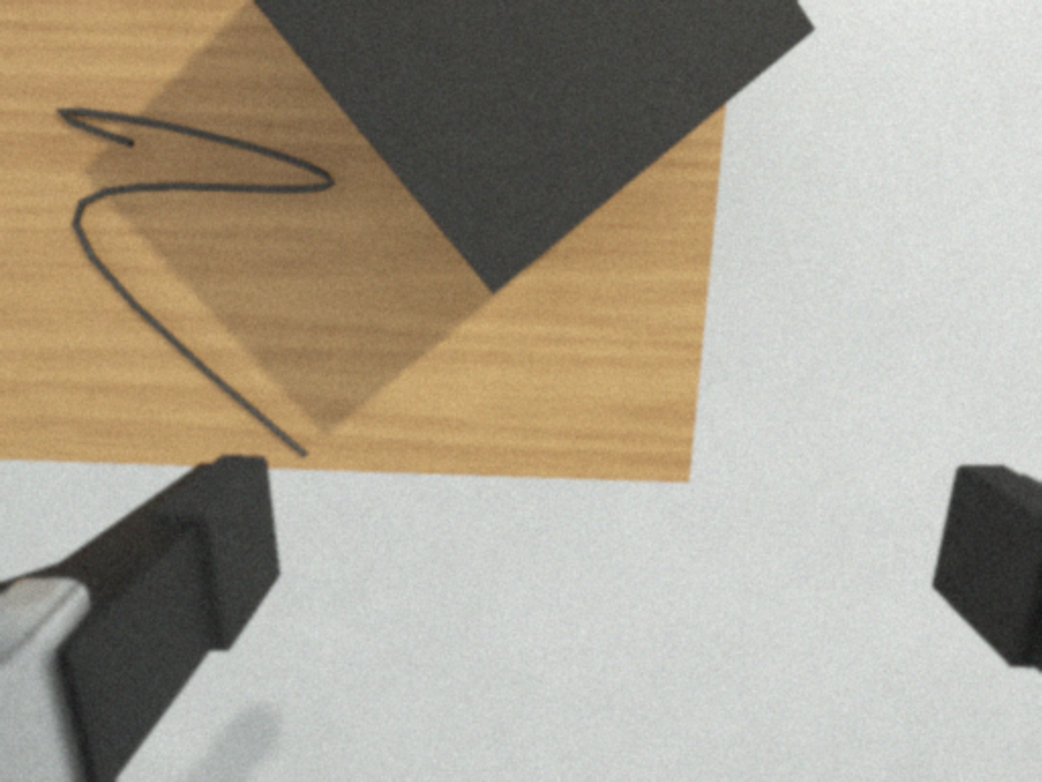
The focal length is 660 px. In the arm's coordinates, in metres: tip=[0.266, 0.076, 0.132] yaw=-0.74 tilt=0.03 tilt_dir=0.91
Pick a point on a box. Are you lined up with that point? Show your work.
Box: at (530, 98)
Going straight down, the gripper lands at: (561, 310)
Offset right in the image ≈ -0.014 m
Offset up in the image ≈ 0.076 m
Image right, in the arm's axes = (cos(yaw), sin(yaw)) = (cos(-0.74), sin(-0.74)) = (0.738, -0.674)
Image up, in the arm's axes = (-sin(yaw), cos(yaw)) = (0.674, 0.738)
Move = offset right · image right + offset up · image up = -0.014 · (0.738, -0.674) + 0.076 · (0.674, 0.738) = (0.041, 0.066) m
Goal = tip + move = (0.266, 0.076) + (0.041, 0.066) = (0.307, 0.142) m
Distance to move = √(0.041² + 0.066²) = 0.078 m
Lined up (within 0.02 m)? 0.078 ≥ 0.02, so no
